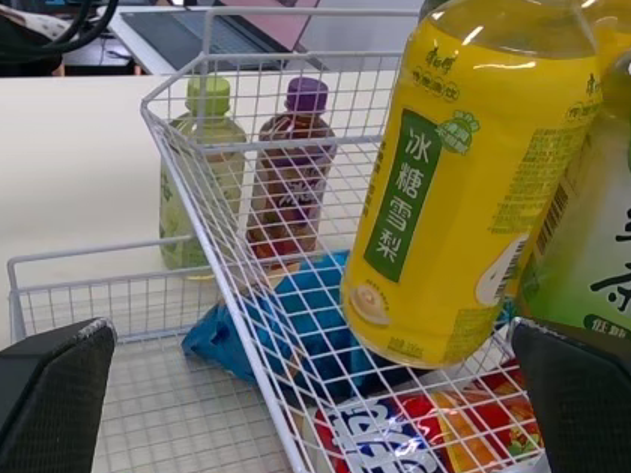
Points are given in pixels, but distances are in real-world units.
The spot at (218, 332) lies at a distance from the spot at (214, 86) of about 16.6 cm.
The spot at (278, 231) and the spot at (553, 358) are 35.6 cm apart.
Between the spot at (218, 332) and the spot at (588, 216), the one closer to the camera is the spot at (588, 216).
